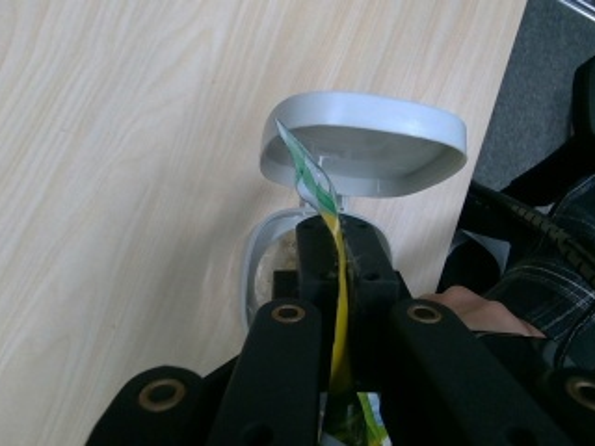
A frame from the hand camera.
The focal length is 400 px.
- depth difference (the surface at (253,125) farther than the surface at (317,329)) (centimeters): 23
- depth difference (the surface at (462,173) farther than the surface at (123,259)) (centimeters): 6
- the surface at (348,333) range from camera (centimeters): 8
- camera depth of the surface at (328,84) (centimeters): 32
- distance camera to the surface at (263,64) (centimeters): 31
- point-to-point distance the surface at (462,173)–the surface at (317,329) (centimeters): 30
